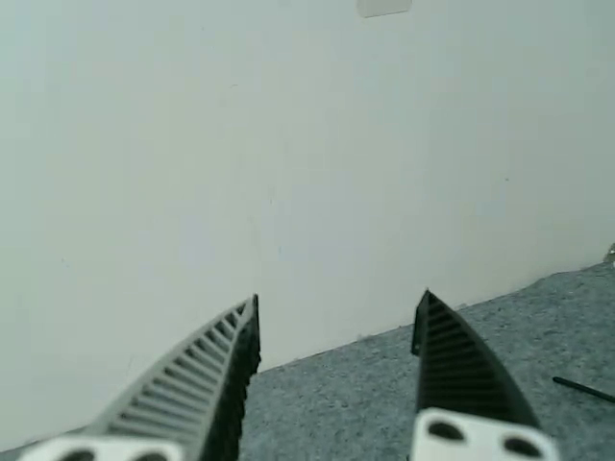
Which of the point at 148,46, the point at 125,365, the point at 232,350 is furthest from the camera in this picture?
the point at 125,365

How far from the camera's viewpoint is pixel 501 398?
82 mm

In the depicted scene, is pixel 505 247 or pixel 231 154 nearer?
pixel 231 154

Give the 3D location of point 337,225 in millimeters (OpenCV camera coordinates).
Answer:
(36, -7, 475)

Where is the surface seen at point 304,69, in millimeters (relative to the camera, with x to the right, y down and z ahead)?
(-1, -164, 441)

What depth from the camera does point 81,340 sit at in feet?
1.51

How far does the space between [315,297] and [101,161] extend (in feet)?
0.86

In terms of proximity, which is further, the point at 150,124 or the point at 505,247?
the point at 505,247

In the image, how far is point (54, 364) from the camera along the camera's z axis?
462 mm

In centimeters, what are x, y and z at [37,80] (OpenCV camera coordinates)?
(-25.2, -14.3, 40.9)

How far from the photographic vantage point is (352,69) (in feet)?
1.47

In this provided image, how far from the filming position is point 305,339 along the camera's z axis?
19.39 inches

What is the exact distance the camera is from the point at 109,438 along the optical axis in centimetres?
7.9

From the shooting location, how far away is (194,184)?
447mm

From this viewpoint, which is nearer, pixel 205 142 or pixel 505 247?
pixel 205 142

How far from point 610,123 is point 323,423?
456mm

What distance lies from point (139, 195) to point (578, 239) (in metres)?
0.50

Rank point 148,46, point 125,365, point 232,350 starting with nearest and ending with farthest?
point 232,350 → point 148,46 → point 125,365

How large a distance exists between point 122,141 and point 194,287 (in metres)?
0.17

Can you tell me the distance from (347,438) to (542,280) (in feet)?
1.03

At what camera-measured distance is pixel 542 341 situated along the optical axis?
15.84 inches

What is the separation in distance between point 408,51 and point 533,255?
0.906 ft

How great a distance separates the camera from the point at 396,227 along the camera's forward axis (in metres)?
0.48
